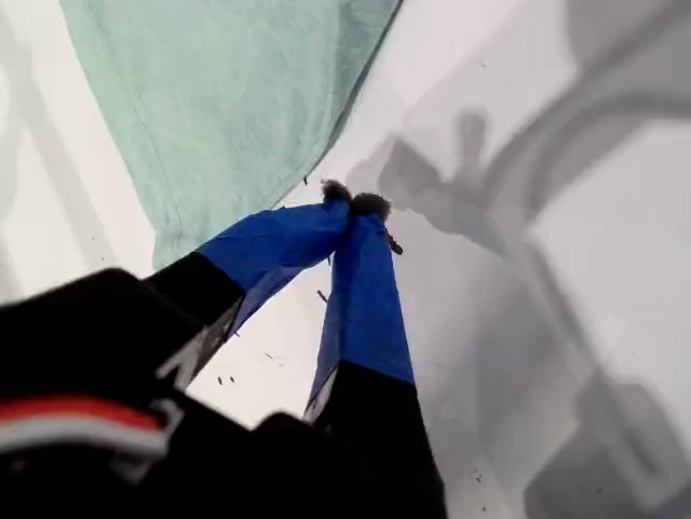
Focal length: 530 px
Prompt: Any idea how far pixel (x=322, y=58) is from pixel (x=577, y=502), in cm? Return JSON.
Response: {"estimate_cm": 18.1}

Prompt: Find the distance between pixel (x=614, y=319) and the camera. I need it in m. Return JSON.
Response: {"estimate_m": 0.160}

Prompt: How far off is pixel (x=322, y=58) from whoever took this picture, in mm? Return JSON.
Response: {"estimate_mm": 204}

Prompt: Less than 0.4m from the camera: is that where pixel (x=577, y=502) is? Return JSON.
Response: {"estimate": true}

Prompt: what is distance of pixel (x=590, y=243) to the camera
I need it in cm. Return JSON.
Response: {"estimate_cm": 16.1}

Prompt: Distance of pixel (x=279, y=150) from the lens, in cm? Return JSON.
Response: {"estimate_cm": 22.8}

